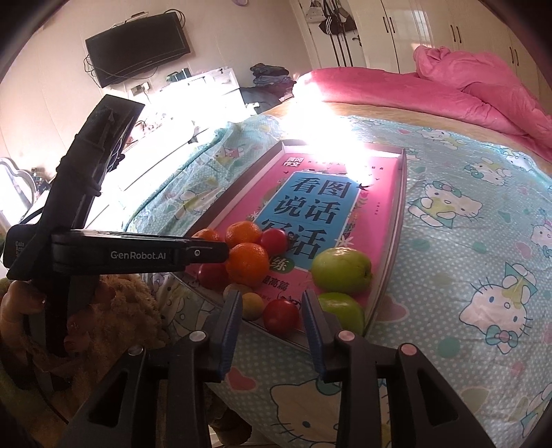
Prompt: How far does the small tomato seen at (x=281, y=315) lie from the point of view of this shot? Measure in inches. Return JSON.
Response: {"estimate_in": 5.8}

Prompt: would the small tomato seen at (x=281, y=315) be more than 0.7 inches across
Return JSON.
Response: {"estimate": true}

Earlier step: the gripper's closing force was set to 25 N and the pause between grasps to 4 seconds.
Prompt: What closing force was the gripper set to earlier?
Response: The gripper's closing force was set to 25 N.

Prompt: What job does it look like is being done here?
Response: Picking up or sorting fruit-like items

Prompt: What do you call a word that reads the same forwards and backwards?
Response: A palindrome

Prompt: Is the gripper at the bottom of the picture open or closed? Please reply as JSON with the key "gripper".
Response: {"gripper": "open"}

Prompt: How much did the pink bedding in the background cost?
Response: I can't tell from the photo how much the pink bedding cost.

